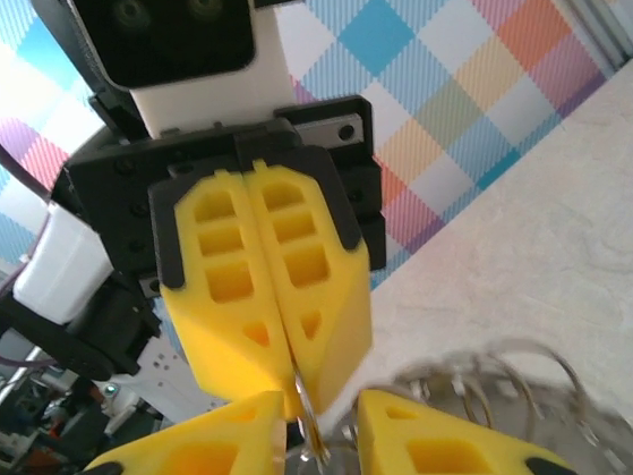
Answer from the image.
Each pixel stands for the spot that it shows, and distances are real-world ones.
> need distance the point at (296, 312) to the point at (231, 140)
No need to be exact.
About 65mm apart.
> Figure out whether the point at (326, 210) or the point at (342, 58) is nearer the camera.
The point at (326, 210) is closer.
> Report the depth value at the point at (174, 311). No need to be exact.
I'd say 99mm.
> Judging by depth only, is the point at (296, 312) nearer to the viewer than the point at (231, 140)? Return a boolean.
true
> Distance of the point at (358, 135) from the lens? No need to be exact.
About 161mm from the camera.
> If I drew a straight line from the point at (174, 311) to the point at (538, 456), how long would it be? No need to be exact.
roughly 75mm
> Kindly provide the distance between the point at (342, 58) and the point at (358, 135). No need to be exact.
They're about 597mm apart.
